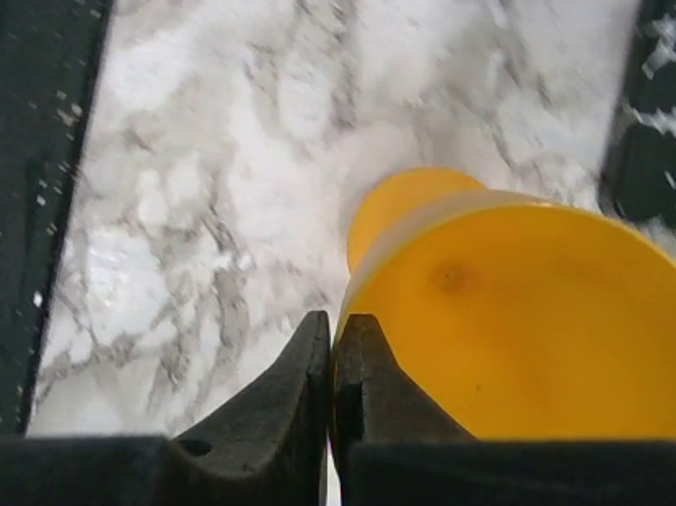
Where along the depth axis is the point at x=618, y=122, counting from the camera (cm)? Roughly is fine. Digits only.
31

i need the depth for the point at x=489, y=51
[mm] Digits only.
303

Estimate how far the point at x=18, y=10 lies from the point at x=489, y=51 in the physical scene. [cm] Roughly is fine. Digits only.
21

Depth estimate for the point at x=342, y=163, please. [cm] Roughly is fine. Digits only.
31

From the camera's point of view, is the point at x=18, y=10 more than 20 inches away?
nope

